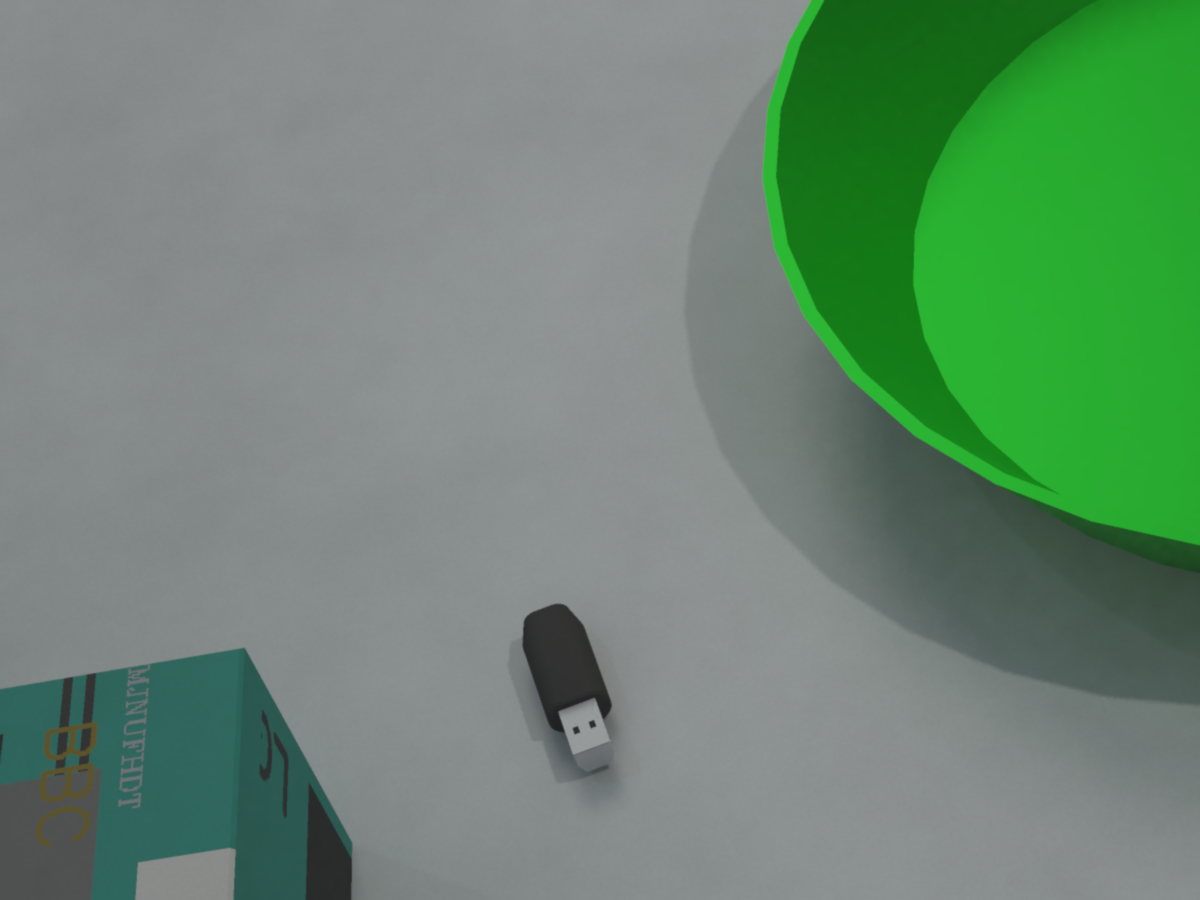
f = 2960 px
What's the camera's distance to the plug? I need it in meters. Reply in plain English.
Seen from the camera, the plug lies at a depth of 0.609 m.
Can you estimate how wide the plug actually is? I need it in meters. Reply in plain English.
Width-wise, the plug comes in at 0.013 m.
